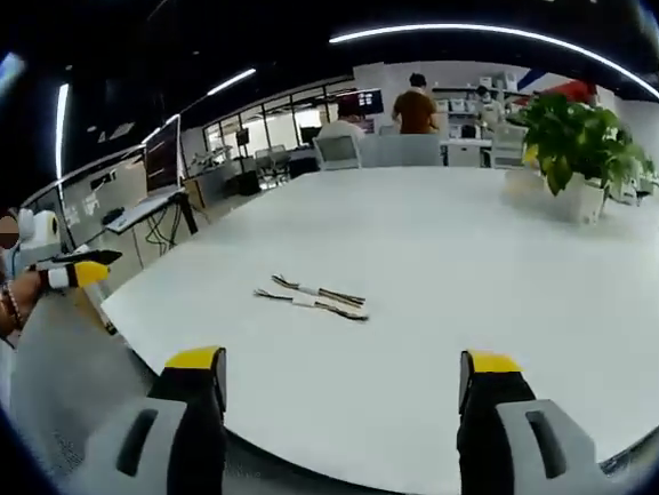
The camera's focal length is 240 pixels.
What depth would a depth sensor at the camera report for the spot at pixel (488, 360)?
~80 millimetres.
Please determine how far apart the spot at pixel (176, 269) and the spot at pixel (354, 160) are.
~2091 millimetres.
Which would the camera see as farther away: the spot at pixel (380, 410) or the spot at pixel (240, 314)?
The spot at pixel (240, 314).
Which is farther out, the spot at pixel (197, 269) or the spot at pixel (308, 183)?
The spot at pixel (308, 183).
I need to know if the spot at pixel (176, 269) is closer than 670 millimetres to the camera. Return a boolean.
True
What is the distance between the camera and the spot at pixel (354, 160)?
~2276 millimetres.
